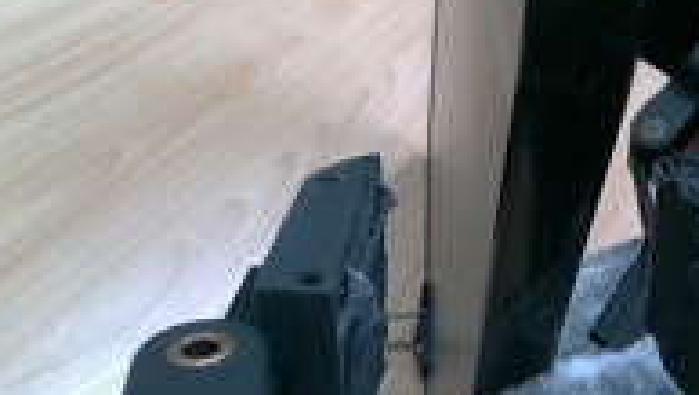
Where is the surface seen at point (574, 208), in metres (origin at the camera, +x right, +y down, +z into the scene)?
(0.026, 0.001, 0.088)

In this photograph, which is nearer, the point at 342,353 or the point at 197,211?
the point at 342,353

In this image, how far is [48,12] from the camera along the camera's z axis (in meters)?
0.467

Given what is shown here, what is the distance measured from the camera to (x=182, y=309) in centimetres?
35.9

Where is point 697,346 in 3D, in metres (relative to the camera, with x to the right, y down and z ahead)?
(0.040, 0.017, 0.087)

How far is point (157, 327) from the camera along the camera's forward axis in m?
0.350

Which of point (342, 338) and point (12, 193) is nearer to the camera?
point (342, 338)

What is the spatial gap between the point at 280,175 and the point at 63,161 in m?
0.107

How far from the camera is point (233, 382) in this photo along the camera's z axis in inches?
2.73

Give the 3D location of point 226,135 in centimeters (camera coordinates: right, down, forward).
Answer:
(-6.6, -3.4, 44.1)

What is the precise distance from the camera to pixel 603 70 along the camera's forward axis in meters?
0.079

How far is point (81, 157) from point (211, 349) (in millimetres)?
347

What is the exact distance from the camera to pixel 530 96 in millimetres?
82

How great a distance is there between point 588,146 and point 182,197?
13.26 inches

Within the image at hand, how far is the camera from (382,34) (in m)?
0.551

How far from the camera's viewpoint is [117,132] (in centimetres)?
42.0

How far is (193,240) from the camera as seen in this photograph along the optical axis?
0.386 metres

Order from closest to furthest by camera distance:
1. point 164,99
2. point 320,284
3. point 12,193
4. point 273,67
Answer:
point 320,284
point 12,193
point 164,99
point 273,67

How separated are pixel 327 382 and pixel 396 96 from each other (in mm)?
440

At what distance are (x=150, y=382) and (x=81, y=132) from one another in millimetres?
364

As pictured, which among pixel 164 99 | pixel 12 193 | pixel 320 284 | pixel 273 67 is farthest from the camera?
pixel 273 67
